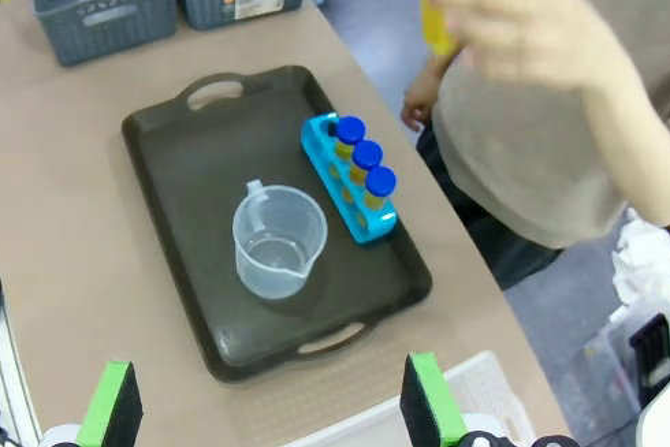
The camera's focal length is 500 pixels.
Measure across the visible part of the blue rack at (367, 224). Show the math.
True size ≈ 17.3 cm
Opposite edges: (315, 118), (380, 235)
Size in pixels = sqrt((380 - 315)^2 + (235 - 118)^2) = 134 px
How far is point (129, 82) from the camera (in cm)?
72.5
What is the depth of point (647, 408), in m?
0.54
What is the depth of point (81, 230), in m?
0.62
